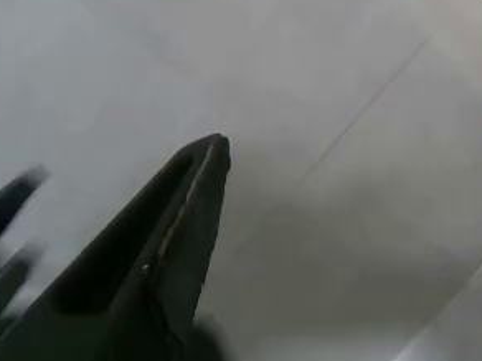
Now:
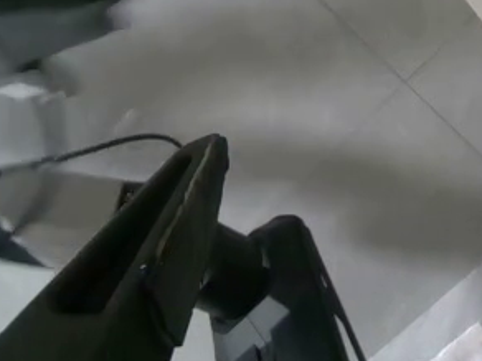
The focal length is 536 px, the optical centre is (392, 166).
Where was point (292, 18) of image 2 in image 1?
[183, 109]
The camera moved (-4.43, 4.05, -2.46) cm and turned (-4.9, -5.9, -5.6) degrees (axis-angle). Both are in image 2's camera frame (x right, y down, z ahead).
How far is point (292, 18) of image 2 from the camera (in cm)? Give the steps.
Match in image 1: (183, 109)
Lens distortion: small
Without the rotation = (183, 109) rotated by (4.9, 5.9, 5.6) degrees = (250, 48)
Disparity in x = 250 - 292 = -42 px
Pixels from centre = 250 - 392 = -142 px
Depth = (focal length · move right - pixels from centre · move ahead) / disparity = (536 · (-4.43) - (-142) · (-2.46)) / (-42) = (-2374.48 - 349.32) / (-42) = -2723.8 / (-42) = 64.9 cm
